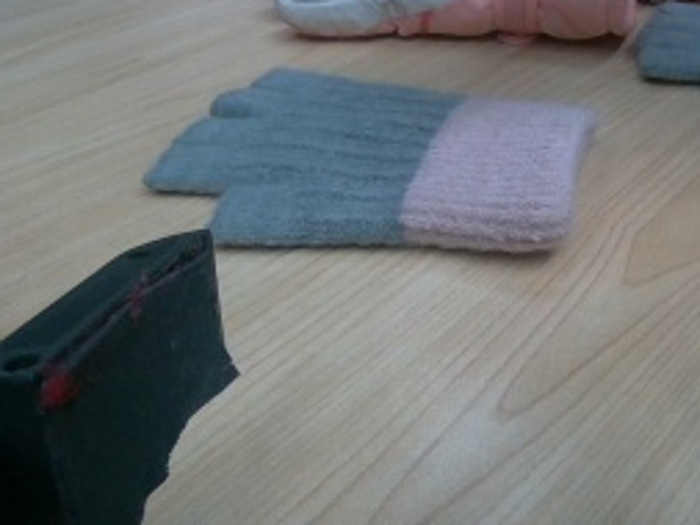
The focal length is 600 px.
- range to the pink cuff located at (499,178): 189 mm
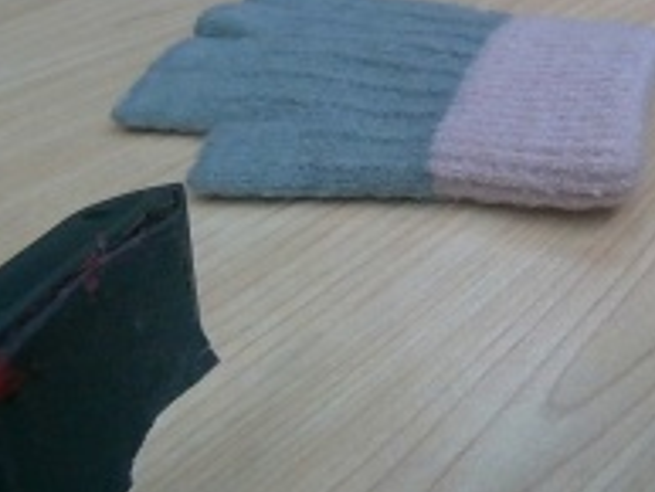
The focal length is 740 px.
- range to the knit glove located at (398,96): 209 mm
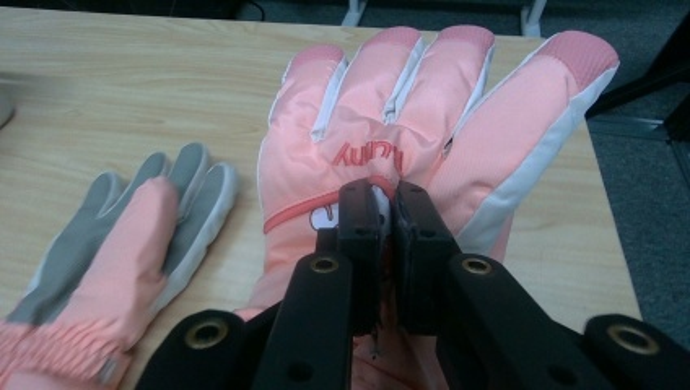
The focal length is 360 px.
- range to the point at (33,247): 266 mm
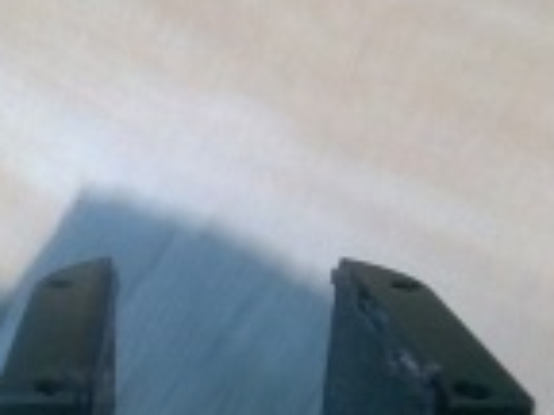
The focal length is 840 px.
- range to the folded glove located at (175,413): 158 mm
